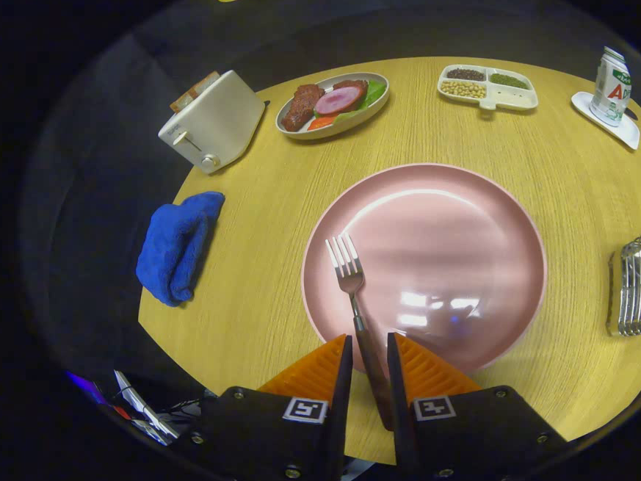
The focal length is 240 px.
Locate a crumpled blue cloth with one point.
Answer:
[179, 244]

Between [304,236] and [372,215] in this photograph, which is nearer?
[372,215]

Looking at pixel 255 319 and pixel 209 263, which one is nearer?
pixel 255 319

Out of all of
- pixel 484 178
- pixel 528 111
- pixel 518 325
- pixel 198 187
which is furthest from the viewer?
pixel 198 187

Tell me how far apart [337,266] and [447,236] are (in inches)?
4.02

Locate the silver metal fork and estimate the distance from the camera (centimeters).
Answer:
[349,280], 20.3 centimeters

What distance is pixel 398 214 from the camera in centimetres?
21.4

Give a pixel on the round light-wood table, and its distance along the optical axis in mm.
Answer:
(263, 262), 274 mm

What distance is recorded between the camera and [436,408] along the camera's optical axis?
5.4 centimetres

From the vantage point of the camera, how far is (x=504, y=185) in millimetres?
181

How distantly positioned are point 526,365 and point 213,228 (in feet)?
1.402

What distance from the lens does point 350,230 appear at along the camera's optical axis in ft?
0.748

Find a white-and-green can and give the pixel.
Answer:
(611, 87)

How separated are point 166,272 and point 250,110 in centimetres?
36.7

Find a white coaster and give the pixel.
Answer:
(624, 134)

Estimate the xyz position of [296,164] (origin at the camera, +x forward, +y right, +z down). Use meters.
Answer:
(0.328, -0.038, -0.122)

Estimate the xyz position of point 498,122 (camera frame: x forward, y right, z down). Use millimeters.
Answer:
(212, 219, -183)

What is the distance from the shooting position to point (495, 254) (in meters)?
0.157

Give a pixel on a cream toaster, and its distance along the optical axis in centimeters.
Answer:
[213,120], 31.5 centimeters

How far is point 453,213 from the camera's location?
18.9 cm

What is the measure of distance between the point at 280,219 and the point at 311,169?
0.087 meters

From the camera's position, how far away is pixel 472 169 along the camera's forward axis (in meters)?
0.205

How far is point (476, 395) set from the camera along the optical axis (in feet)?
0.180
